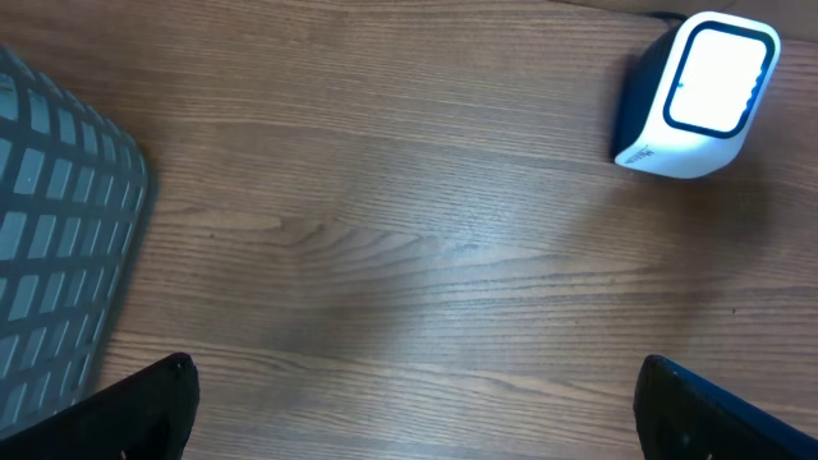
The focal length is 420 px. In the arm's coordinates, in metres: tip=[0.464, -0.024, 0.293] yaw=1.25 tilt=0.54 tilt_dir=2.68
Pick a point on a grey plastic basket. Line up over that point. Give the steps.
Grey plastic basket: at (74, 192)
Spot straight below the gripper: (384, 292)
Gap right in the image ~ -0.205 m
Gap up in the image ~ 0.071 m
Image right, in the arm's axes = (cos(yaw), sin(yaw)) = (cos(1.25), sin(1.25)) = (0.315, 0.949)
Image up, in the arm's axes = (-sin(yaw), cos(yaw)) = (-0.949, 0.315)
Move = gap right * image right + gap up * image up = -0.205 * (0.315, 0.949) + 0.071 * (-0.949, 0.315) = (-0.132, -0.172) m
Target = tip + move = (0.464, -0.024) + (-0.132, -0.172) = (0.332, -0.196) m
Length of the move = sqrt((-0.132)**2 + (-0.172)**2) = 0.217 m
Lined up already (within 0.02 m)? 0.217 >= 0.02, so no
